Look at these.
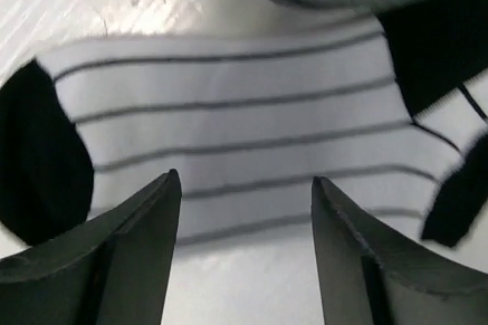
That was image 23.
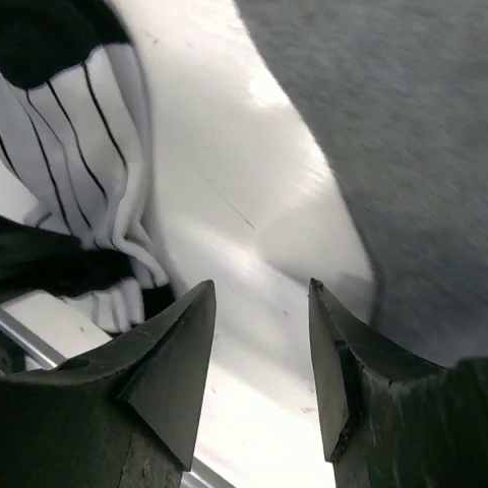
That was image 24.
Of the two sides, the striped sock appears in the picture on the left.
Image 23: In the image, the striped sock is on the right.
